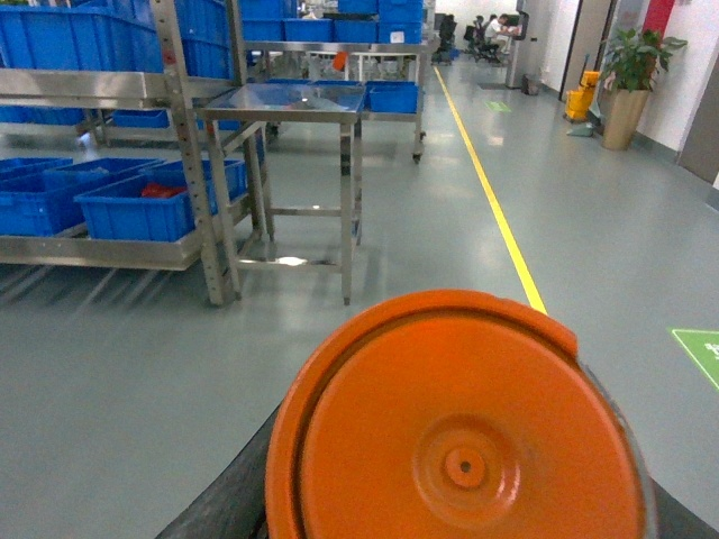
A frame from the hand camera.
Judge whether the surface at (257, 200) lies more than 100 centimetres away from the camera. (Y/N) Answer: Y
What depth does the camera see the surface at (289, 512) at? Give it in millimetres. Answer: It's 68 millimetres away.
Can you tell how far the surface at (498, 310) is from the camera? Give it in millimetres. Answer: The camera is 70 millimetres from the surface at (498, 310).
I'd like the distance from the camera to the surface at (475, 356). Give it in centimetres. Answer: Approximately 7.1 centimetres.
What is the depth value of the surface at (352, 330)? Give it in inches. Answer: Approximately 2.8 inches.
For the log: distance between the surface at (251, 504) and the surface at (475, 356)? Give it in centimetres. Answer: About 4.2 centimetres.
